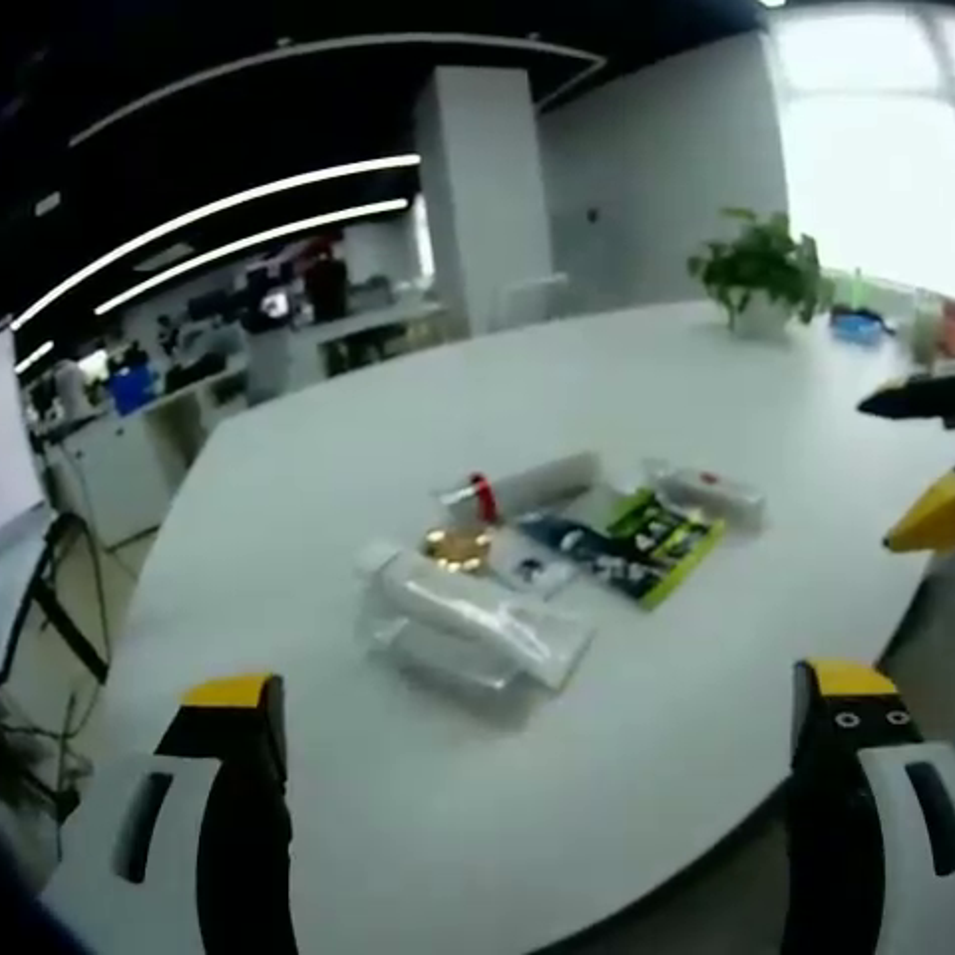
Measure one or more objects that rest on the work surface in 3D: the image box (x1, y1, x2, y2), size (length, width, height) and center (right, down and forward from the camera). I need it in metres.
1. clear plastic packet: [360, 543, 593, 692], [0.173, 0.078, 0.031], [-0.022, 0.098, 0.271] m

